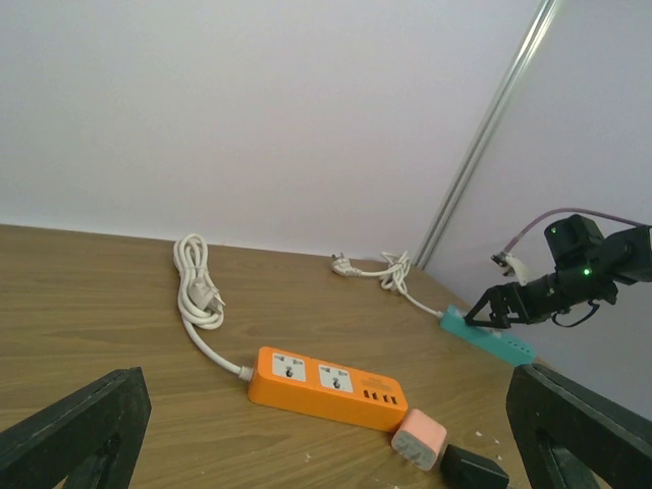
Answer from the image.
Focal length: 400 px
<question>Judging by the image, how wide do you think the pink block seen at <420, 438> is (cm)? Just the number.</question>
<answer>4.1</answer>
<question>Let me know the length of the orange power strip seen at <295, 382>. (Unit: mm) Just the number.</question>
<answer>155</answer>
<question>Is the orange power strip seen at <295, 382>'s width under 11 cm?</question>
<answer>yes</answer>
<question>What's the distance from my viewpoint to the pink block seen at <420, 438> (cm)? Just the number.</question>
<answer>37.2</answer>
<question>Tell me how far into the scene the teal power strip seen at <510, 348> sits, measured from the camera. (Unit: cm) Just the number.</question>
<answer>65.5</answer>
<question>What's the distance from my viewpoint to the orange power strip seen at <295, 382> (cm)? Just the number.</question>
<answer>37.2</answer>
